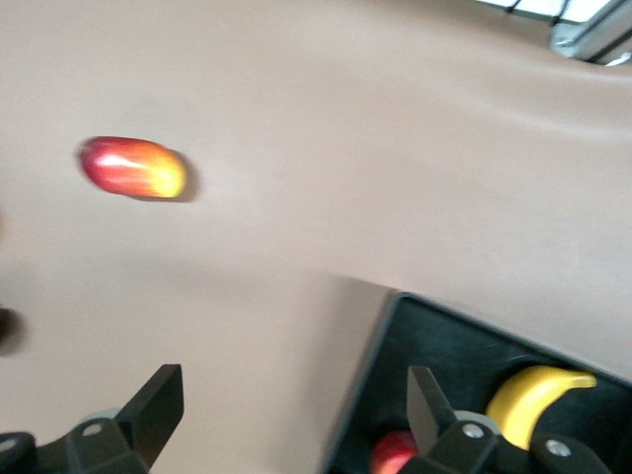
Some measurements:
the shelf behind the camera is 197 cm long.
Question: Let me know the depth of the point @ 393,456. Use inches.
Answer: 14.9 in.

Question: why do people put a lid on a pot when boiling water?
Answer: it keeps the heat in so the water boils faster.

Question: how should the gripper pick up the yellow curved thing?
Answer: grip it gently around the middle so it doesn't get squashed or slip.

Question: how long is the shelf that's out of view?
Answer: the shelf is 197 cm long.

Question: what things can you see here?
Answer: a mango-like fruit, a banana, a red round object, a dark bin, gripper fingers

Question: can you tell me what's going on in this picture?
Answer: a robot gripper is over a pale surface with a red and yellow fruit lying on it and a dark bin holding a banana and something red.

